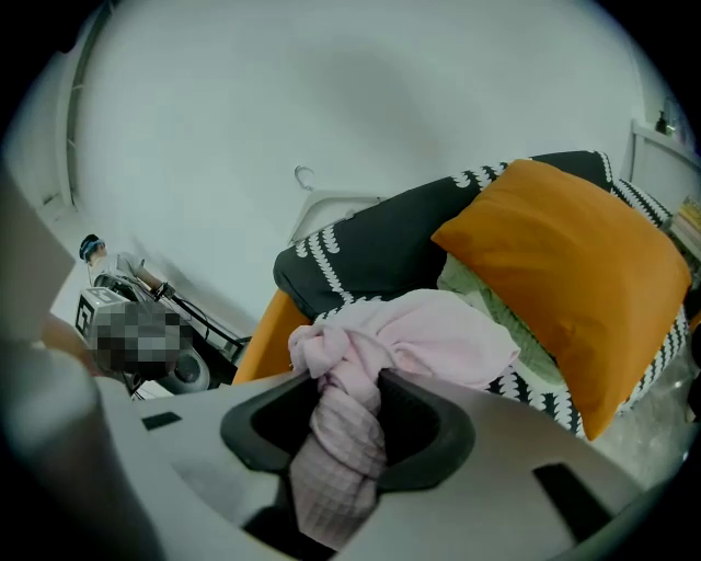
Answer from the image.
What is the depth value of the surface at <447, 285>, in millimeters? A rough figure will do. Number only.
415
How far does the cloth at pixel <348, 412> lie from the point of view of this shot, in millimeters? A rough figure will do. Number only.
79
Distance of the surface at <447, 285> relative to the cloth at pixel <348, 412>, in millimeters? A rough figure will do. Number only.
432
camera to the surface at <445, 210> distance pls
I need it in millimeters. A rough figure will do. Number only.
418
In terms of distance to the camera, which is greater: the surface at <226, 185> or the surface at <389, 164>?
surface at <226, 185>
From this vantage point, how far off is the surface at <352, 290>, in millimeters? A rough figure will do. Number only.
647
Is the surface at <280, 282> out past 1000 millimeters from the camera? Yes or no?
No.
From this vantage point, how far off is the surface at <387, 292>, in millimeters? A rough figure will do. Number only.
609
